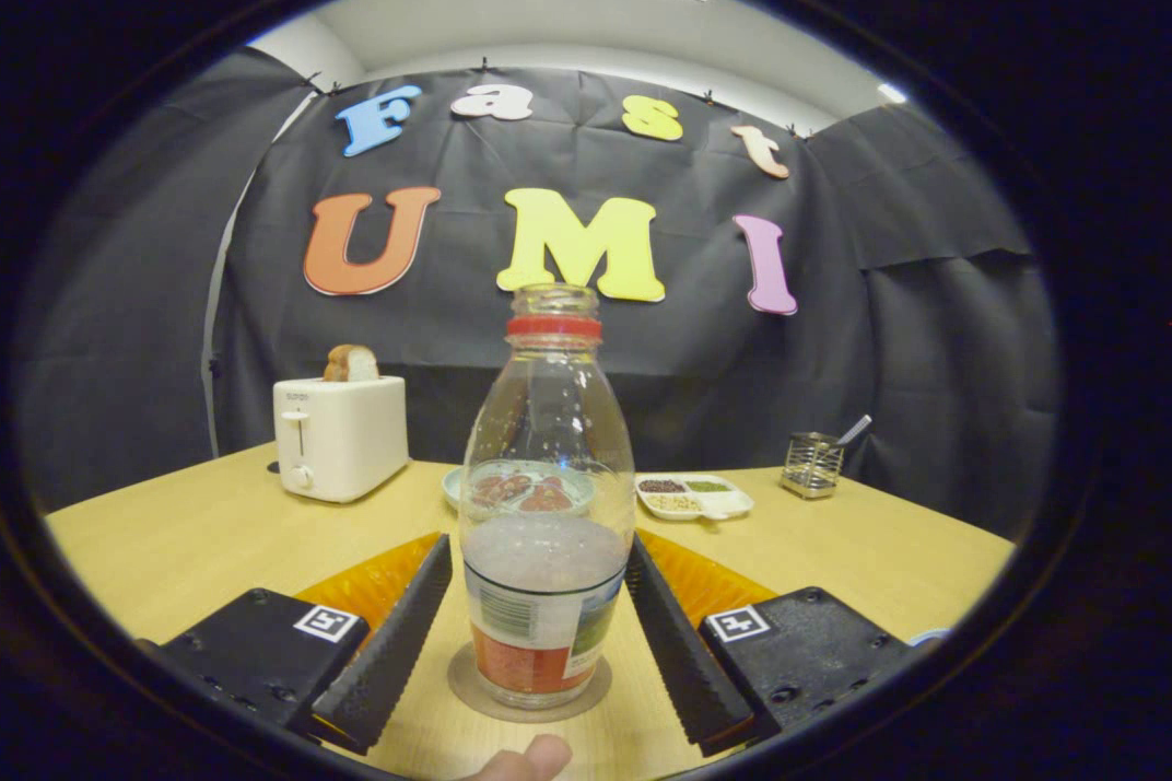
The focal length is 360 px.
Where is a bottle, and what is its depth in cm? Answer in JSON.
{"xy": [548, 467], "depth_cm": 10.5}
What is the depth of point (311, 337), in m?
0.641
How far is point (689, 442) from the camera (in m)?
0.699
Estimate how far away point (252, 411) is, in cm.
64.5
